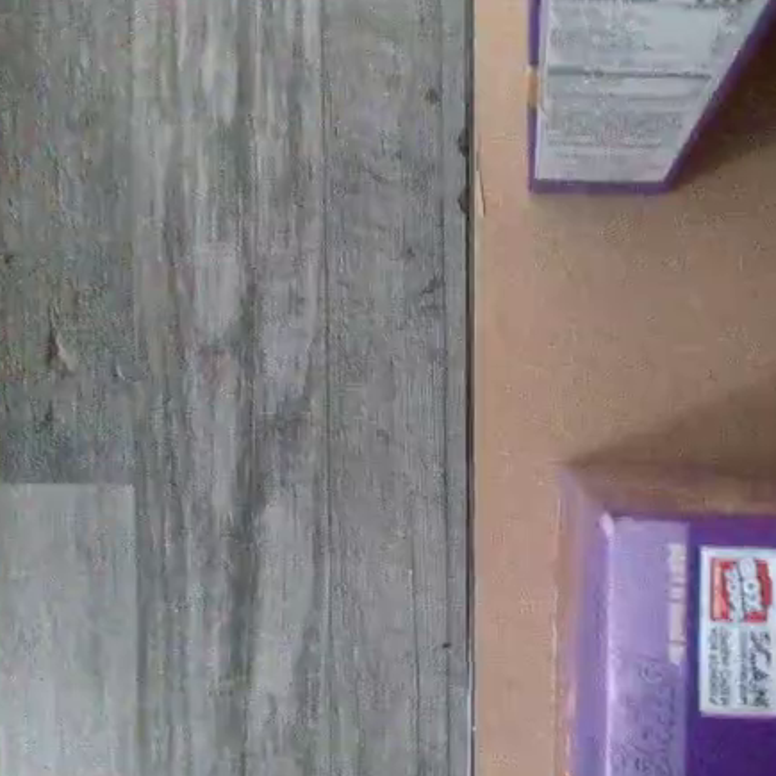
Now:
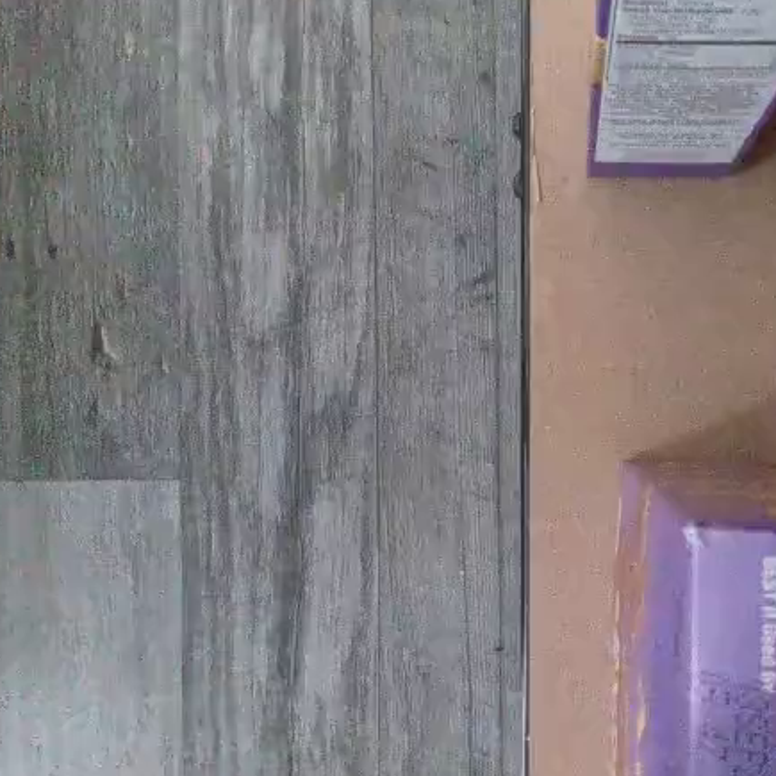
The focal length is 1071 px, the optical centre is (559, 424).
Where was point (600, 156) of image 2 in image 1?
[539, 173]
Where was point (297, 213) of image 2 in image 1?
[249, 223]
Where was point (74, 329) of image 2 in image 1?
[29, 334]
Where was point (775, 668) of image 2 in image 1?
[680, 642]
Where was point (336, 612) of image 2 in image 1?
[287, 611]
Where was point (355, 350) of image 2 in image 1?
[306, 357]
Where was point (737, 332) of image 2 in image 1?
[670, 341]
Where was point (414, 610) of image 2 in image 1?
[364, 609]
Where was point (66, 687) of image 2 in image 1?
[21, 687]
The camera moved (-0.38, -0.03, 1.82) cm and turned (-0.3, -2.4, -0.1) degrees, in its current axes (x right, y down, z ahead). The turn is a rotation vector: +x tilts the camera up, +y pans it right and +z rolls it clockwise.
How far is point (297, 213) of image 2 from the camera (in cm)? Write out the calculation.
In image 1: (249, 223)
Lens distortion: small
Without the rotation = (249, 223) rotated by (0.3, 2.4, 0.1) degrees = (297, 219)
Disparity in y = 219 - 213 = 6 px, too small to triangulate
Depth ~ 41.8 cm
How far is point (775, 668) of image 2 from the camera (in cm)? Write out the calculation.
In image 1: (680, 642)
Lens distortion: small
Without the rotation = (680, 642) rotated by (0.3, 2.4, 0.1) degrees = (725, 638)
Disparity in x = 725 - 775 = -50 px
Pixels from centre = 725 - 559 = 166 px
Depth = (focal length * move right - pixels from centre * move ahead) / disparity = (1071 * (-0.38) - 166 * 1.82) / (-50) = (-406.98 - 302.12) / (-50) = -709.1 / (-50) = 14.2 cm
